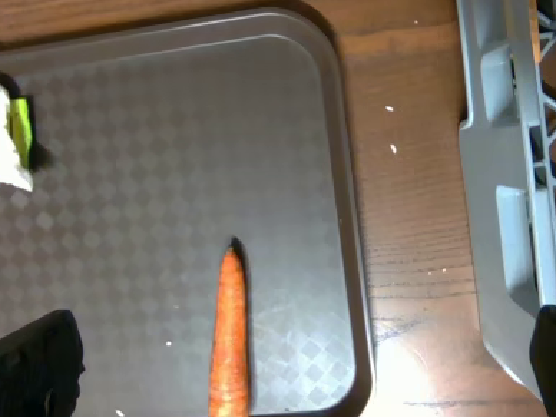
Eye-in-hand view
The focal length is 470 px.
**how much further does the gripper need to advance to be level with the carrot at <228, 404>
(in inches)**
5.9

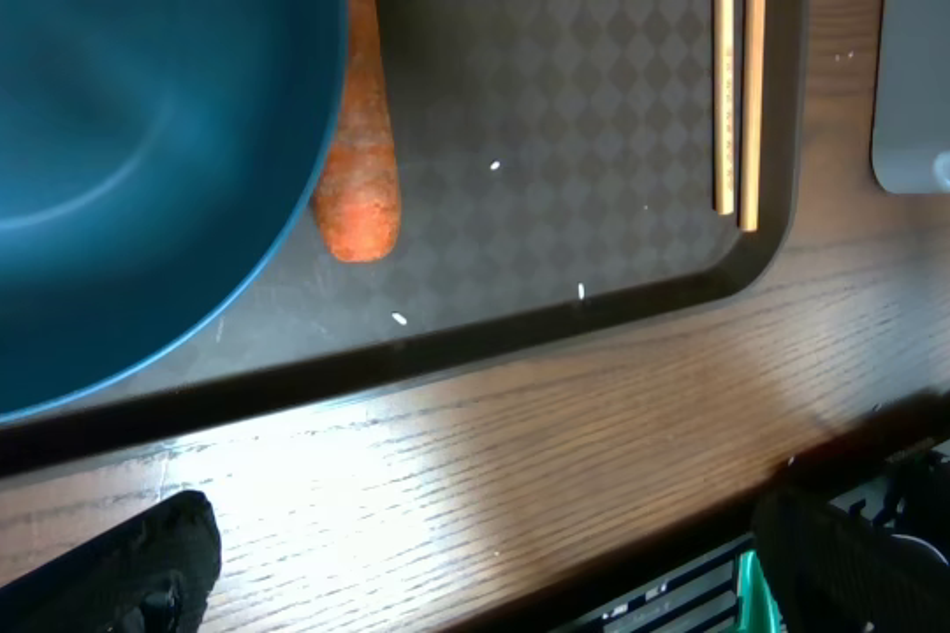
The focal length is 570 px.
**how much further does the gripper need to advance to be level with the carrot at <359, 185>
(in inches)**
4.1

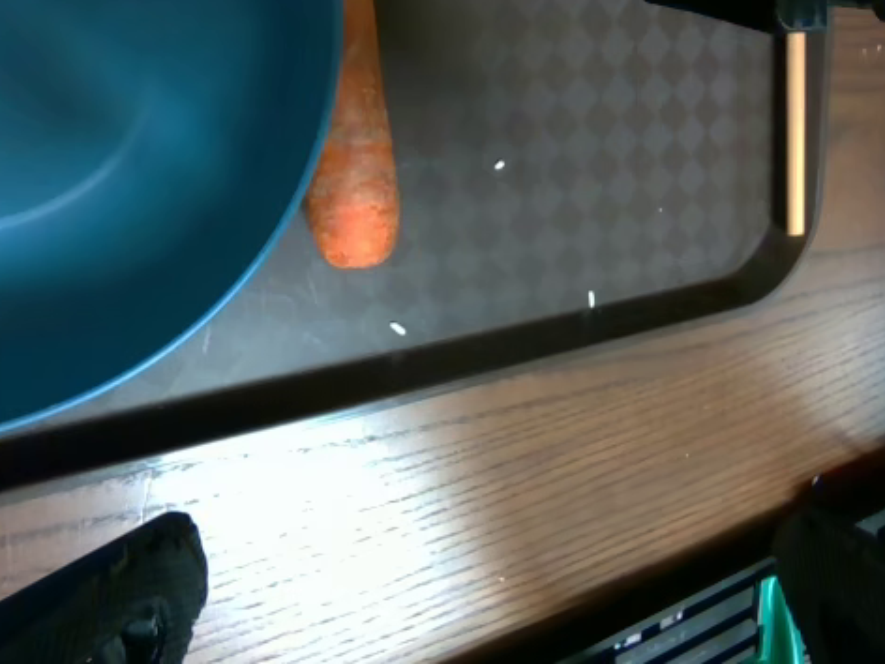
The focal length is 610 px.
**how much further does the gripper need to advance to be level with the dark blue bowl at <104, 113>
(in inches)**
4.3

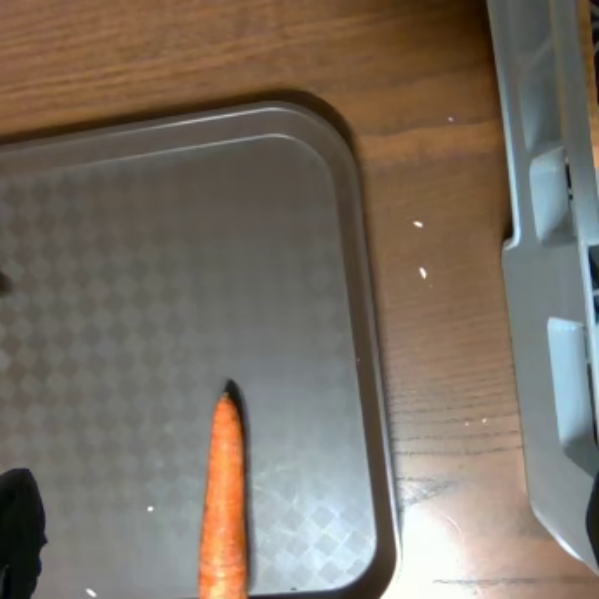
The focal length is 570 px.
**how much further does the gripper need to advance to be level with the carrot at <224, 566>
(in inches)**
6.0

